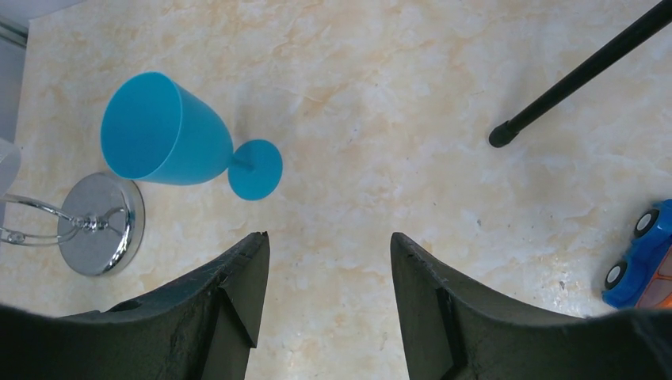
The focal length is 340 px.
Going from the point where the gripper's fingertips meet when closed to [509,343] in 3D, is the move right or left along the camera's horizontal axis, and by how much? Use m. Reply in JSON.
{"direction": "right", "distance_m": 0.029}

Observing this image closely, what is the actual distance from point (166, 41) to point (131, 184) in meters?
0.21

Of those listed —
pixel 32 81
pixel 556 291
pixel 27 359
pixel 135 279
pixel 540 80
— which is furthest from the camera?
pixel 32 81

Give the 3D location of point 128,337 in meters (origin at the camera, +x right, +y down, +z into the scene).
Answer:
(-0.030, 0.021, 0.049)

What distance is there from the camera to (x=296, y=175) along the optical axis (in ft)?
1.29

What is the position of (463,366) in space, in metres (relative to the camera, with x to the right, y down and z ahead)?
(0.025, 0.034, 0.067)

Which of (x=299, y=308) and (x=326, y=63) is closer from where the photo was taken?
(x=299, y=308)

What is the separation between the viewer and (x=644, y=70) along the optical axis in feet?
0.97

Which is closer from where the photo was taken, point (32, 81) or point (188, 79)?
point (188, 79)

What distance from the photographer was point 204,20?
1.565 feet

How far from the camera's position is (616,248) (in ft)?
0.93

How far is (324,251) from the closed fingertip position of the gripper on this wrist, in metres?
0.23

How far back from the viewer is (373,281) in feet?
1.14

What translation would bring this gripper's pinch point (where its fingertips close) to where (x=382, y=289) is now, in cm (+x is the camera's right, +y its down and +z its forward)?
(5.0, 7.7, 19.4)

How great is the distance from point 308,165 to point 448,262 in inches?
7.15

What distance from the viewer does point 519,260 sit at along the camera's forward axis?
1.007 feet

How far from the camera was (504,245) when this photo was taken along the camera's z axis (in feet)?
1.03

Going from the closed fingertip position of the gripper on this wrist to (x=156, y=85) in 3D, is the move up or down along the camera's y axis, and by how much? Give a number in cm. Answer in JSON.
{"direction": "up", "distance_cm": 10.6}

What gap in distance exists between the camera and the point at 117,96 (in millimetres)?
273

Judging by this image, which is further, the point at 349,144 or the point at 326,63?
the point at 326,63

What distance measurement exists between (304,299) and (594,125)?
12.78 inches

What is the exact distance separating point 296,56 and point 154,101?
19.0 cm

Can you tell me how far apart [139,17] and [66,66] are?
0.539 feet

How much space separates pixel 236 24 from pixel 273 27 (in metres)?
0.06

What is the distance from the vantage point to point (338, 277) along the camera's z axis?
14.17 inches

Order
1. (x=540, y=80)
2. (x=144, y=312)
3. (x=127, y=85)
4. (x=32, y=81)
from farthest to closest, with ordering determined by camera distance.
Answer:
(x=32, y=81), (x=540, y=80), (x=127, y=85), (x=144, y=312)

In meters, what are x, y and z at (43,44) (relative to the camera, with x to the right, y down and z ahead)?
(-0.516, -0.260, 0.597)
